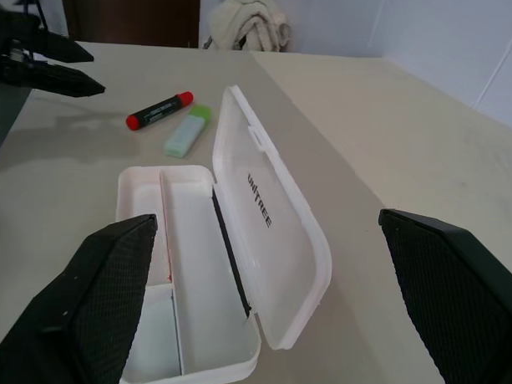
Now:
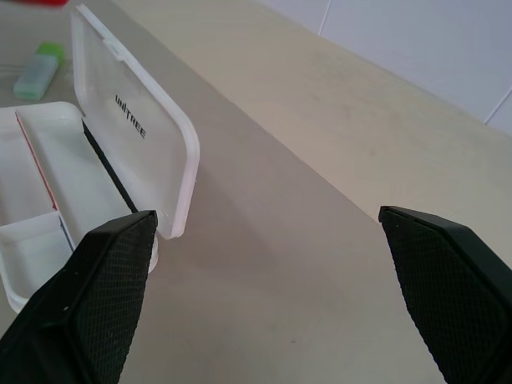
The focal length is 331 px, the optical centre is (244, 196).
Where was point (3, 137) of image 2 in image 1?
[145, 193]
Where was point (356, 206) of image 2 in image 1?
out of view
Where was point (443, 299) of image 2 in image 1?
on the gripper
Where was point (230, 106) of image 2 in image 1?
[363, 186]
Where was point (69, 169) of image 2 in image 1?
[192, 236]
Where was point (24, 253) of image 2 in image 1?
hidden
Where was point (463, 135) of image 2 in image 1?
out of view
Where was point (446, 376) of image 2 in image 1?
on the gripper
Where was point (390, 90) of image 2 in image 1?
out of view
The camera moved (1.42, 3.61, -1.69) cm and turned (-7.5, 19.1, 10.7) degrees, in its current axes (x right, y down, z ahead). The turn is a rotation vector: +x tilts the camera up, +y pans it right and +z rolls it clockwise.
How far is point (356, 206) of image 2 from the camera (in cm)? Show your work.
Match in image 1: out of view, so can't triangulate
Estimated depth ≈ 29.8 cm
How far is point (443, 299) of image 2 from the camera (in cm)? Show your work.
Match in image 1: it moves with the camera, so can't triangulate
Estimated depth ≈ 7.0 cm
